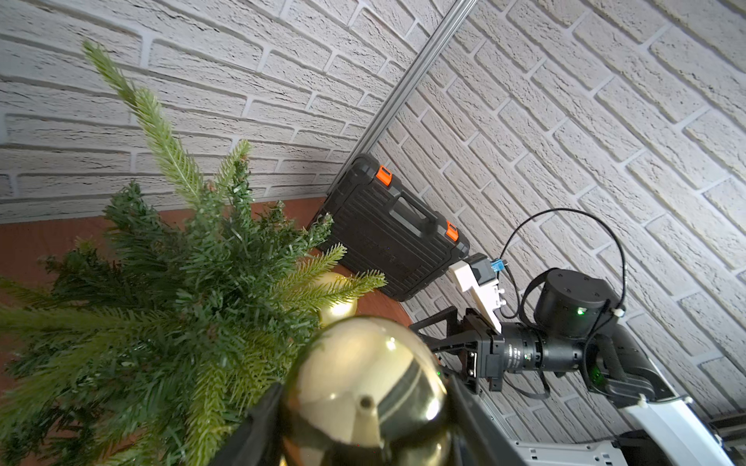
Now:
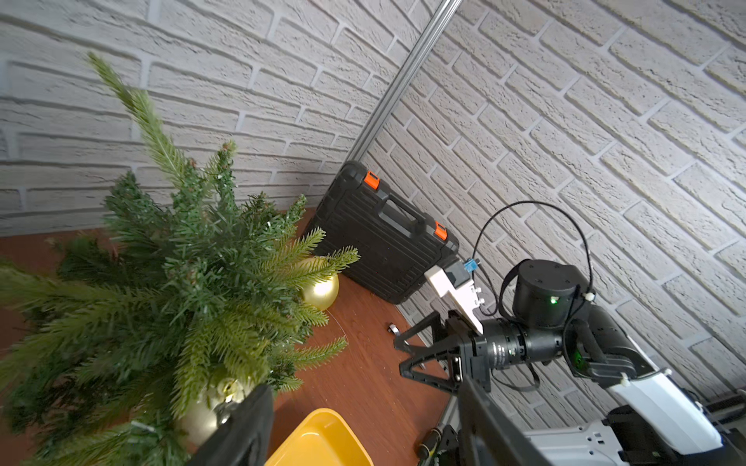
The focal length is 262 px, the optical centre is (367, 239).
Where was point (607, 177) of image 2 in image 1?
[631, 187]
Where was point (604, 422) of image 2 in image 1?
[614, 443]
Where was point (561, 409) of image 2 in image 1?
[561, 414]
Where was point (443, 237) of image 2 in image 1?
[454, 238]
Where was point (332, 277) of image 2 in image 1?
[352, 300]
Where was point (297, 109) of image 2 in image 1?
[308, 95]
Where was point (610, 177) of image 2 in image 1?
[635, 186]
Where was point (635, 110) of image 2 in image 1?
[670, 117]
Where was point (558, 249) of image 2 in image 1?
[572, 257]
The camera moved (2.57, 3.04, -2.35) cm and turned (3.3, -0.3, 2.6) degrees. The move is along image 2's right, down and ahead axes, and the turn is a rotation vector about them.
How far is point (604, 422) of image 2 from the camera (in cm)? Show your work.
In image 1: (614, 443)
Lens distortion: small, but non-square pixels can throw off triangulation
Depth by eye ≈ 44.1 cm
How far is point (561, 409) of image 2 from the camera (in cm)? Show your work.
In image 1: (561, 414)
Lens distortion: small, but non-square pixels can throw off triangulation
Depth by eye ≈ 67.9 cm
